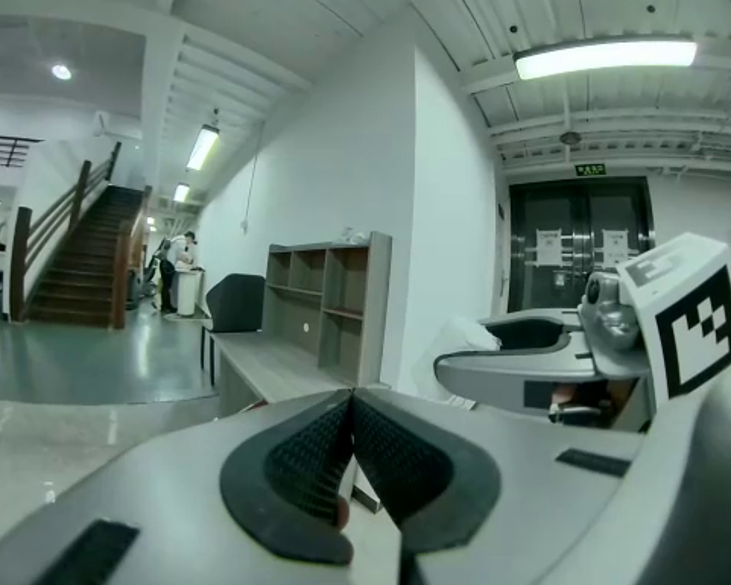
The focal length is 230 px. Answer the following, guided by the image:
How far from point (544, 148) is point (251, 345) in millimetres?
3587

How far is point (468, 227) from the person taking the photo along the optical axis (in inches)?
52.96

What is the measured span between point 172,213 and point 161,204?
0.301m

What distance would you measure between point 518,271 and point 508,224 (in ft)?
2.107

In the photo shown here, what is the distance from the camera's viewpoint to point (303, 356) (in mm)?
1150

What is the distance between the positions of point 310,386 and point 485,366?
31.84 inches

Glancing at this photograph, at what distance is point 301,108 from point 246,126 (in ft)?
4.051

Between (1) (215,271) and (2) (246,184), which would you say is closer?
(2) (246,184)

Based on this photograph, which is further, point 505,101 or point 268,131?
point 268,131

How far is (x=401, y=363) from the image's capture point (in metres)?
0.890

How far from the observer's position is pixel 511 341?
0.180 m

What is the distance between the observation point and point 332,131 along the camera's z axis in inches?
47.31

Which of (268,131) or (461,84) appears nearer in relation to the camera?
(461,84)

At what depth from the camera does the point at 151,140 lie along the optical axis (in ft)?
6.094

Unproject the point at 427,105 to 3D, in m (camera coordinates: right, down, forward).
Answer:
(0.328, -0.917, 0.924)

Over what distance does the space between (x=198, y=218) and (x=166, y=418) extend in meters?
4.490

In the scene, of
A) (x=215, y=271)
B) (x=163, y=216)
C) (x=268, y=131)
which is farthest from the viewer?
(x=163, y=216)

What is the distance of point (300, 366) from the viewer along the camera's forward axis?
1.003m

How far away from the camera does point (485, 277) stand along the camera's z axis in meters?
1.697

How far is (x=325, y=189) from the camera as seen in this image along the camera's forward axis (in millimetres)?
1221

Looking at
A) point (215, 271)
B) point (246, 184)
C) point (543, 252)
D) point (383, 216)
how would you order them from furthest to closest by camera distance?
point (215, 271) → point (543, 252) → point (246, 184) → point (383, 216)

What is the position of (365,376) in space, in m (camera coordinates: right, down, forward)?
(0.003, 0.326, 0.874)

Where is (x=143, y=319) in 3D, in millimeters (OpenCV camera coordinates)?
(-3141, 449, 2441)
